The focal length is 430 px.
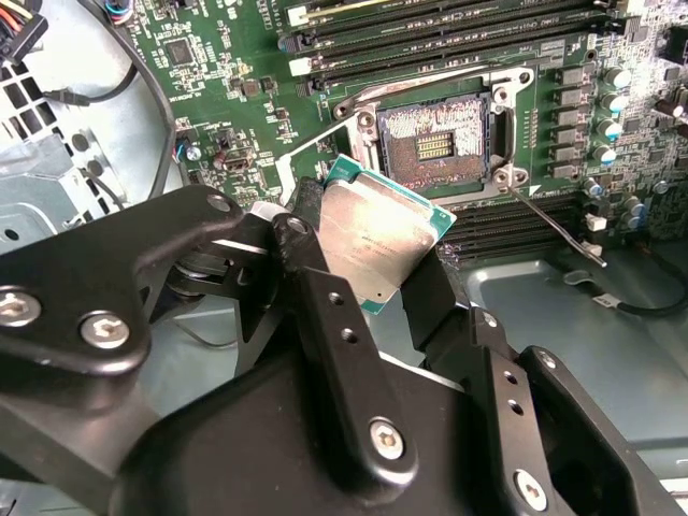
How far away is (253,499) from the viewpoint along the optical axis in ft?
0.178

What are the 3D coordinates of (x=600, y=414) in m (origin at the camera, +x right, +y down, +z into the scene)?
(0.059, 0.037, 0.097)

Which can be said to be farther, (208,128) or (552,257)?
(552,257)

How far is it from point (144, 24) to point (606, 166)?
0.256 meters

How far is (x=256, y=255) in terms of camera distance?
0.359 feet

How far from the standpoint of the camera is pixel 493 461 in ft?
0.230

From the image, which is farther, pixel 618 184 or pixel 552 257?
pixel 552 257

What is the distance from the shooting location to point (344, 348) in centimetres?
7.6

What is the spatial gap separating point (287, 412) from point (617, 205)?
0.262 metres

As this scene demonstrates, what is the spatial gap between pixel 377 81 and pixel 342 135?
1.35 inches

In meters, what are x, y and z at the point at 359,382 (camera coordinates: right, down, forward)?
(0.003, 0.021, 0.070)

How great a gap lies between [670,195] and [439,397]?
24.9cm

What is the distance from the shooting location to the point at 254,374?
72mm

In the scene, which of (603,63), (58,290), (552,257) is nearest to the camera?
(58,290)

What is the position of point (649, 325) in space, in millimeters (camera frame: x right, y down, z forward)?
(166, 37, 227)

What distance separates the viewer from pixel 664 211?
25.6 centimetres

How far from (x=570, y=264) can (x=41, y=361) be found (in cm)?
28.5

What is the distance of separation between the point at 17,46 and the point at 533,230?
0.918 ft

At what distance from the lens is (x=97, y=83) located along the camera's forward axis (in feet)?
0.742

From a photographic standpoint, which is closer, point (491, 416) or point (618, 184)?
point (491, 416)

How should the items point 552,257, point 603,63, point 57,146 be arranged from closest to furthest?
point 57,146 → point 603,63 → point 552,257

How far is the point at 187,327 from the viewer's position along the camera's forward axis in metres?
0.292

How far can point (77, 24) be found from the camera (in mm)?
211
